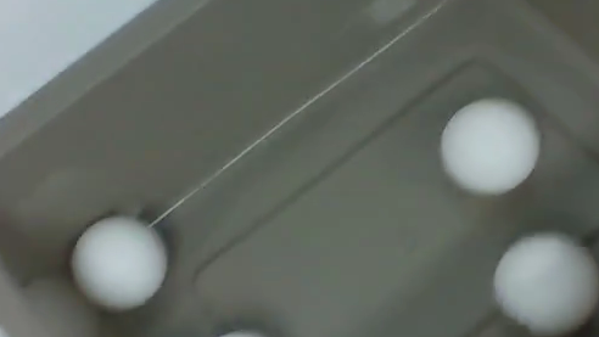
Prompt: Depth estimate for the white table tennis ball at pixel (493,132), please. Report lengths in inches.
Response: 17.9

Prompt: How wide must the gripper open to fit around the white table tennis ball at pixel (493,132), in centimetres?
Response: 4.0

